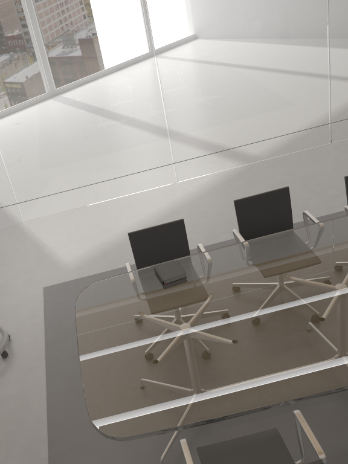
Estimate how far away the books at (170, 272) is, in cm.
346.2
